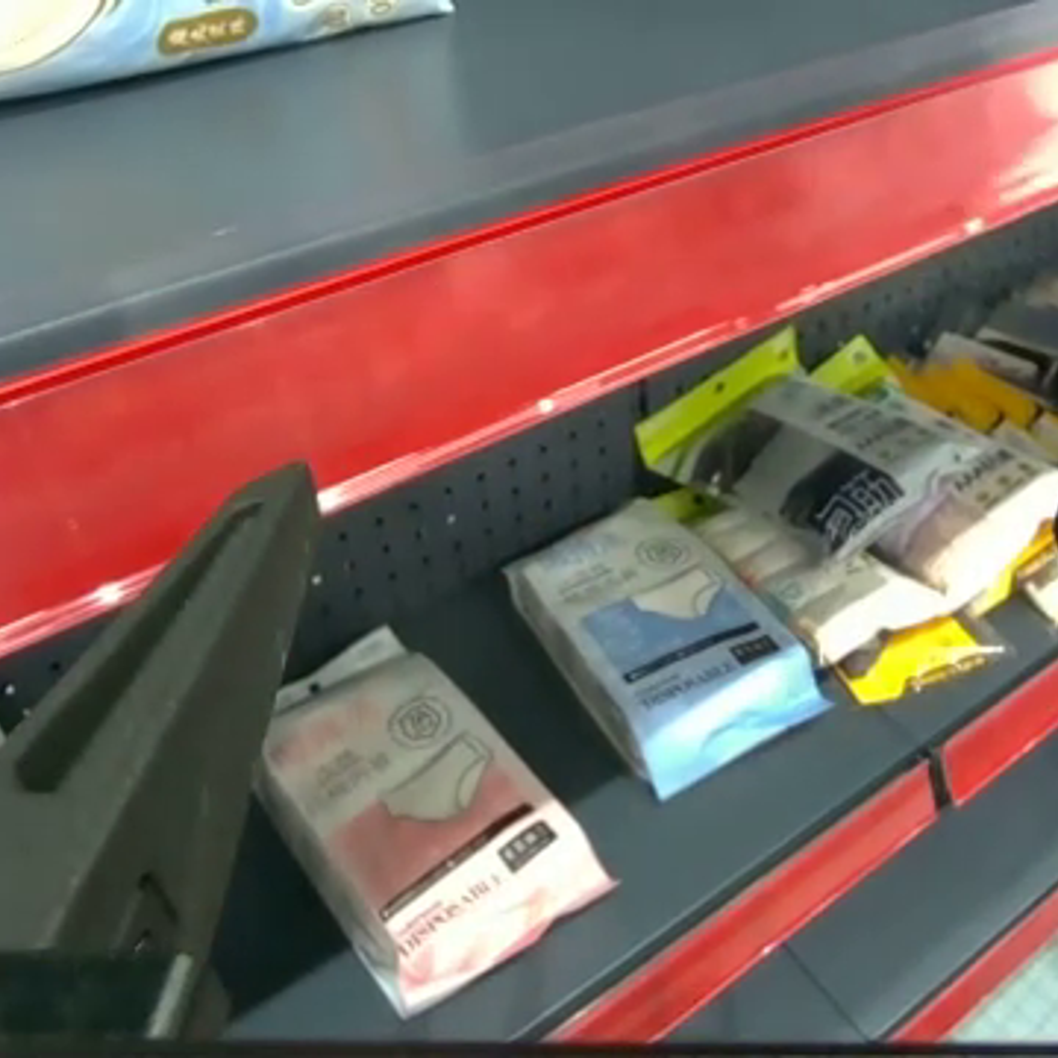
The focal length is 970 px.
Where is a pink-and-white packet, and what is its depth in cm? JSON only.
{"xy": [433, 824], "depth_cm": 50.4}
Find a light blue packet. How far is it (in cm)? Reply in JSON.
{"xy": [668, 633], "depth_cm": 57.9}
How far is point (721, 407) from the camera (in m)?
0.723
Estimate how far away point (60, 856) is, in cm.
7.5
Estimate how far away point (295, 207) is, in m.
0.176
